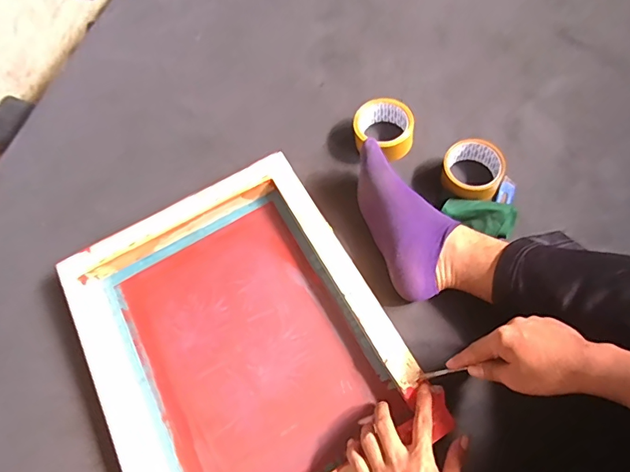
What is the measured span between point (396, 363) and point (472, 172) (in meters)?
0.325

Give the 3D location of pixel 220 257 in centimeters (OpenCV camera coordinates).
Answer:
(-14.1, 3.2, 70.9)

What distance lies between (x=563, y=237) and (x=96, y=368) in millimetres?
647

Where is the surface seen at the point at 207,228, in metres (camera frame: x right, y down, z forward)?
(-0.165, -0.012, 0.730)

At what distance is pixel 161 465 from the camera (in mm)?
595

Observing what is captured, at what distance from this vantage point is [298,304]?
2.171ft

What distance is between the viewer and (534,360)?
0.446 meters

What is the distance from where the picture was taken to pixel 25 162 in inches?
33.57

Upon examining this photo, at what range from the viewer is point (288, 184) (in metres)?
0.702

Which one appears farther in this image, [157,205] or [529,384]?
[157,205]

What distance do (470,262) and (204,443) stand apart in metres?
0.419

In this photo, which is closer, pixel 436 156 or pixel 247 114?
pixel 436 156

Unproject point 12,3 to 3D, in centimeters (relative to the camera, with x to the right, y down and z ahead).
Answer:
(-73.7, -57.0, 120.2)

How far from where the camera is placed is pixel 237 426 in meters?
0.620

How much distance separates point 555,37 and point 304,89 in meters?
0.455

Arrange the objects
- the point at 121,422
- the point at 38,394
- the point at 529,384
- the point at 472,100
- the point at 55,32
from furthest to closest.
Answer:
1. the point at 55,32
2. the point at 472,100
3. the point at 38,394
4. the point at 121,422
5. the point at 529,384

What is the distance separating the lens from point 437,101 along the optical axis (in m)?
0.763

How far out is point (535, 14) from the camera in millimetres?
816

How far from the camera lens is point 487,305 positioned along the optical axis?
23.07 inches

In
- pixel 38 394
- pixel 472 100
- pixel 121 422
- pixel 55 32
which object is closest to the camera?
pixel 121 422

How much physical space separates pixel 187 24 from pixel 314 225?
510 mm

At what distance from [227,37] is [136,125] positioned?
0.759 ft
